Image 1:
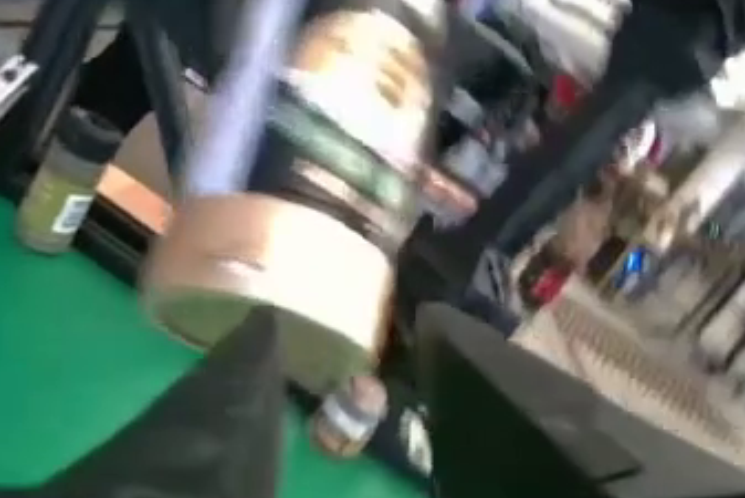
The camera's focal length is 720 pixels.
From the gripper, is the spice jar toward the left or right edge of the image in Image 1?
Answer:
left
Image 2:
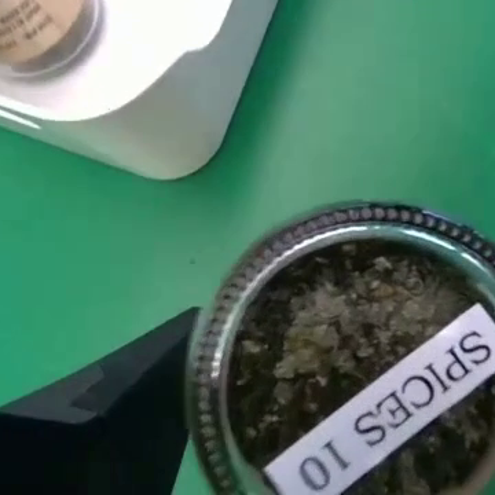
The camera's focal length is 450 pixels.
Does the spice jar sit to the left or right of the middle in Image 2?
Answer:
right
